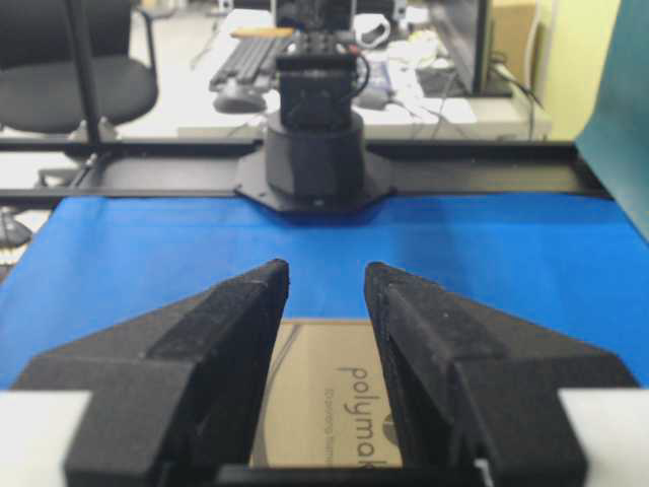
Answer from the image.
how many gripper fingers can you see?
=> two fingers
Are the camera and the box @ x=325, y=397 more than 80 centimetres apart? Return a boolean.
=> false
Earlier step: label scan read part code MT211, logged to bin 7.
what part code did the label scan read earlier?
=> The label scan read part code MT211.
Which would the camera see as farther away: the point at x=332, y=272 or the point at x=355, y=400?
=> the point at x=332, y=272
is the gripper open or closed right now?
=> The gripper is open, with a clear gap between its fingers.
I'd like the distance from the camera to the point at x=319, y=343. Roughly is fine.
=> 43 centimetres
Distance of the point at x=494, y=251 from the lens? Roughly is fine.
=> 57 centimetres
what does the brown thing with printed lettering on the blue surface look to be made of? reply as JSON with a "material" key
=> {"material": "cardboard"}
